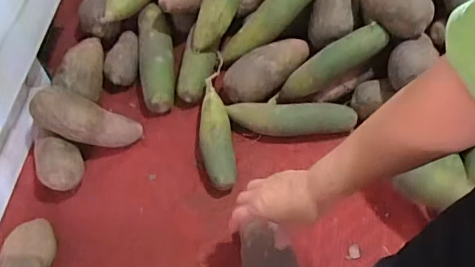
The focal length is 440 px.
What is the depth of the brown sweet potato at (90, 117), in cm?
69.2
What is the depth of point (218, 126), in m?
0.690
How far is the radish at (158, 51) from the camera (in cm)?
77.4
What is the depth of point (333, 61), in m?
0.690
